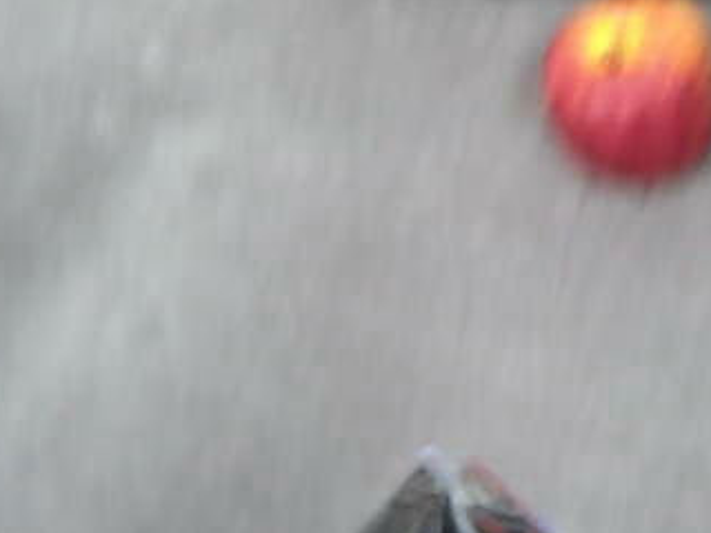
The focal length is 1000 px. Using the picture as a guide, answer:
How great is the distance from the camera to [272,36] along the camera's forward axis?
1.851ft

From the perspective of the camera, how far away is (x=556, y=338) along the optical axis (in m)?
0.399

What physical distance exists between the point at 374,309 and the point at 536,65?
146 mm

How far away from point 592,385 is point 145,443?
0.654ft

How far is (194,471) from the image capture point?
0.434m

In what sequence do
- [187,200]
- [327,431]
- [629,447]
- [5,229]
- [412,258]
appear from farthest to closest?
[5,229] → [187,200] → [412,258] → [327,431] → [629,447]

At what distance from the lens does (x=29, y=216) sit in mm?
564

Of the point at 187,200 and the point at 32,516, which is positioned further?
the point at 187,200

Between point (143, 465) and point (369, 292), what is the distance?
12.4 centimetres

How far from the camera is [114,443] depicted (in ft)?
1.505

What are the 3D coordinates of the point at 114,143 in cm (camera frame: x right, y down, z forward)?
(-13.1, -6.8, 56.8)

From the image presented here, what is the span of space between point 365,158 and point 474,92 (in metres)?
0.062

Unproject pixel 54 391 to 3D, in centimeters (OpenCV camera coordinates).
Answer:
(-14.1, 6.0, 48.9)

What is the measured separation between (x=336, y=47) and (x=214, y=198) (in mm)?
105

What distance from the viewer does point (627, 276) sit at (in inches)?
15.81

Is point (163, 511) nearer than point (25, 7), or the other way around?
point (163, 511)

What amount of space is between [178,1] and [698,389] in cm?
39.6

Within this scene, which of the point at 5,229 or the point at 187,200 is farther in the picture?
the point at 5,229

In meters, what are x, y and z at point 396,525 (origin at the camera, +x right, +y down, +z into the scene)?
(0.004, 0.028, 0.108)

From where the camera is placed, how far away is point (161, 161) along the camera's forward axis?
545 millimetres

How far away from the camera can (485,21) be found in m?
0.507

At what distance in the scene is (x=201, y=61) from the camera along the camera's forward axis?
0.577 meters

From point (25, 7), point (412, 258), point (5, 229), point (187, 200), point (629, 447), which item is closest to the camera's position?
point (629, 447)
